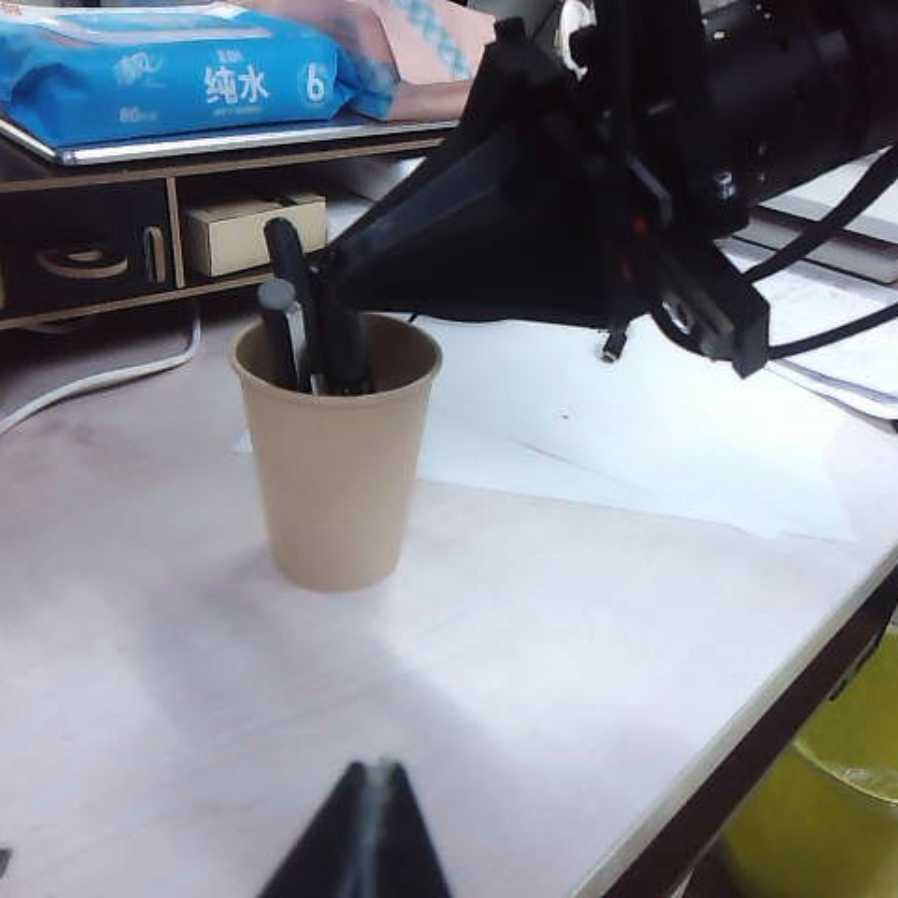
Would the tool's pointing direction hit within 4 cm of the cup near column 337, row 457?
no
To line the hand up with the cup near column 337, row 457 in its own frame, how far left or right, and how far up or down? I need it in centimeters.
3.6 left, then 6.6 down
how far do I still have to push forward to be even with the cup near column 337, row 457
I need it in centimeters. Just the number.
19.3
